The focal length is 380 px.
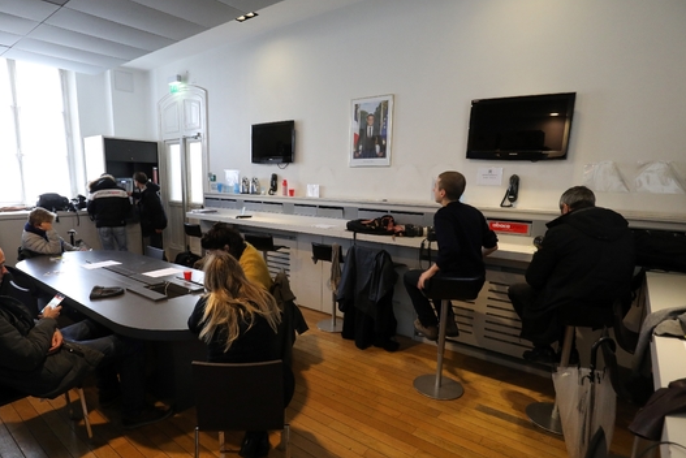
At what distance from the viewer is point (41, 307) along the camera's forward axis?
125 inches

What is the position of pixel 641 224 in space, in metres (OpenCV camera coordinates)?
(2.06, -0.03, 2.75)

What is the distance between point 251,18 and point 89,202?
3.33 m

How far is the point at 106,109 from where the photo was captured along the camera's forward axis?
6.38 m

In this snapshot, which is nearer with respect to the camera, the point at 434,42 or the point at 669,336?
the point at 669,336

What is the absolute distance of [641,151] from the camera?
2831 mm

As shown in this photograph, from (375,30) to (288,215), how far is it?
2.23 metres

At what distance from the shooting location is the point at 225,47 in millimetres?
5425

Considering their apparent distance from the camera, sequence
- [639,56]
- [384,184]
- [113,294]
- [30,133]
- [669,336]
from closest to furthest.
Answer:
[669,336] → [113,294] → [639,56] → [384,184] → [30,133]

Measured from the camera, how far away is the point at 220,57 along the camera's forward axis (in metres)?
5.51

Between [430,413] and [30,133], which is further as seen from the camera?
[30,133]

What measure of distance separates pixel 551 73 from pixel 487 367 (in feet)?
7.79

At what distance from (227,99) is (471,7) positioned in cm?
347

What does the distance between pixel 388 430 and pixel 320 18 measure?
165 inches

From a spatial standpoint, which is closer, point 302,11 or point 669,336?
point 669,336

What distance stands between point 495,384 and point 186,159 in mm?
5581

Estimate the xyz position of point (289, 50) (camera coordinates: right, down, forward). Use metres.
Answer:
(-0.66, -2.17, 4.71)

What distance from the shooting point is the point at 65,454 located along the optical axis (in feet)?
6.37

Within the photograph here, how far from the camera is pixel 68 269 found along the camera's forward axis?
9.60 feet

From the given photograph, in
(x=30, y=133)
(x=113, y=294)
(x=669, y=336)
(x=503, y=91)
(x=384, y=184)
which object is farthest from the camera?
(x=30, y=133)

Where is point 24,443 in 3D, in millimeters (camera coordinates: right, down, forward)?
(-1788, 1200, 2019)

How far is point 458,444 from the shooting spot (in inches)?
85.5

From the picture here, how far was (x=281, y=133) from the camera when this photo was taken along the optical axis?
15.9 ft
